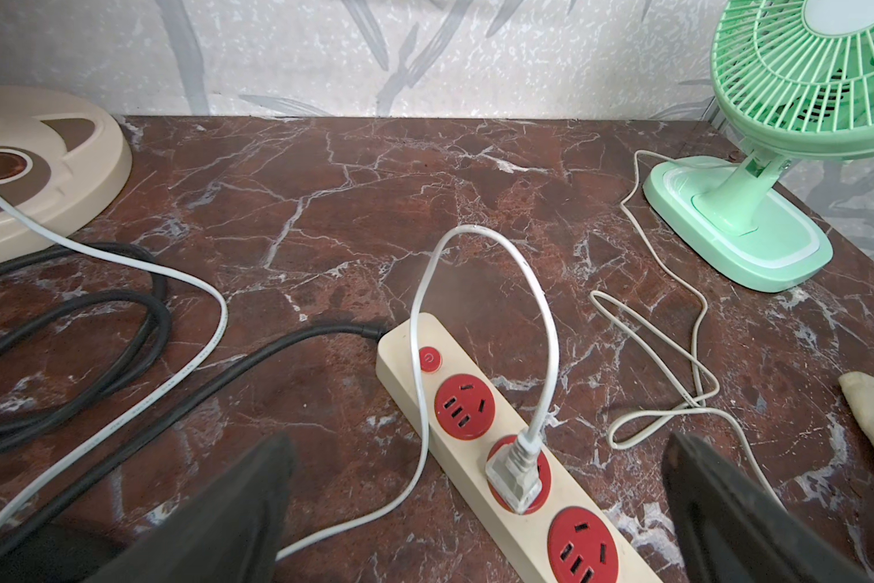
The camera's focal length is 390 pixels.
Input: Quick check: fingertips to the red button at [430, 359], along the approach axis, how far?
A: 264 mm
B: 183 mm
C: 127 mm
Output: C
Input: Do I correct left or right to get aligned with the red button at [430, 359]?
A: right
B: left
Output: B
